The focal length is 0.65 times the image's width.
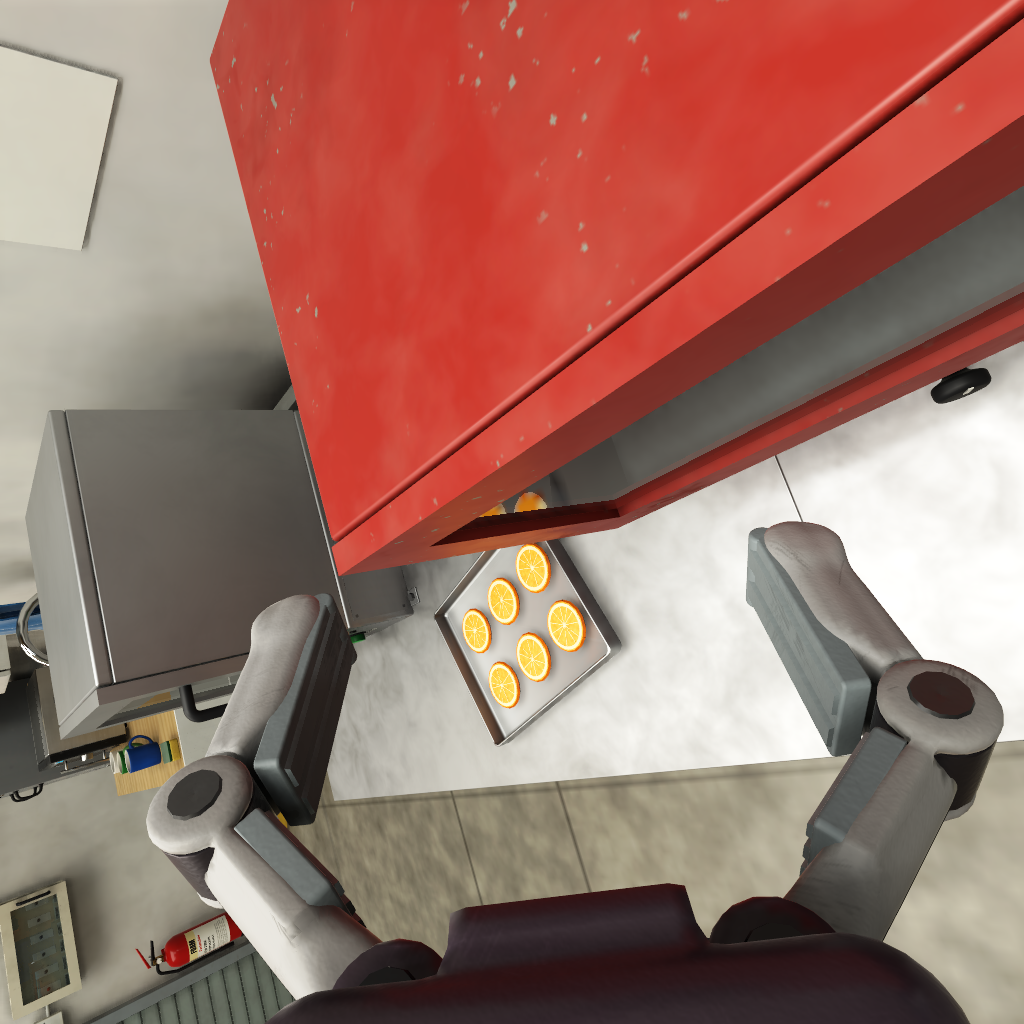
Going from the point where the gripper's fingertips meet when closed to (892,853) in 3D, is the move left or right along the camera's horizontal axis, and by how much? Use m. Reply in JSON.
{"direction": "right", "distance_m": 0.034}

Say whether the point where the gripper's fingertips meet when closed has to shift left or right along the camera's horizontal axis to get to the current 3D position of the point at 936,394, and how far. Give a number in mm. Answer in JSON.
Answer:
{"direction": "right", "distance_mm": 258}

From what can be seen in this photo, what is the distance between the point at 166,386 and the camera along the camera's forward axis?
3.620 ft

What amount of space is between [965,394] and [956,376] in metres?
0.021

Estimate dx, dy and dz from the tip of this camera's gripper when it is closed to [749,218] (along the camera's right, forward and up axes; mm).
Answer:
(62, 74, 97)

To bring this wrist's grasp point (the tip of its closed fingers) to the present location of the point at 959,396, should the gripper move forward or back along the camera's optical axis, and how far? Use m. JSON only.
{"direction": "forward", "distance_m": 0.306}

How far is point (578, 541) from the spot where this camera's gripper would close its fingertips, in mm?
643

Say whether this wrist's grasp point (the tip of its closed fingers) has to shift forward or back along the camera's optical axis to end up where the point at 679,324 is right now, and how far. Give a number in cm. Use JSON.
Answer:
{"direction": "forward", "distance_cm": 9.3}

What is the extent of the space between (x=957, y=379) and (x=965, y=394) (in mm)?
21

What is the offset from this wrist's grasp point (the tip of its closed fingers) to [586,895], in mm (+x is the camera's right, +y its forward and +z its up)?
(1, -59, -20)

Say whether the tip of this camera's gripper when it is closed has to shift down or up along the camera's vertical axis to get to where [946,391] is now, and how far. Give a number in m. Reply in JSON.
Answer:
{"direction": "up", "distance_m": 0.087}

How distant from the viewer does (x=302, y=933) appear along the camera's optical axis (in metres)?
0.072

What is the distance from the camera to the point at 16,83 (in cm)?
57.2

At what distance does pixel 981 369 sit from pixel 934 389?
1.02 inches

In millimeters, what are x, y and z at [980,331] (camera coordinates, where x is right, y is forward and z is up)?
(228, 332, 88)

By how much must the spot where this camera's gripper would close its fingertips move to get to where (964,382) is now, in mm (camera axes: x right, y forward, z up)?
(266, 290, 91)

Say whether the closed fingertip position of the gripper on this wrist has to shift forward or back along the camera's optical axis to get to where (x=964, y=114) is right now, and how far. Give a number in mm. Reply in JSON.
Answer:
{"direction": "forward", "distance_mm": 33}

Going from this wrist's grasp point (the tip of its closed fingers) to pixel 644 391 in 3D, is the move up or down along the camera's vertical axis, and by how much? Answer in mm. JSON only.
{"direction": "up", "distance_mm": 57}

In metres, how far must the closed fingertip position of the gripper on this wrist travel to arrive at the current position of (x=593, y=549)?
0.629

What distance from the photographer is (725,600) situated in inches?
24.63
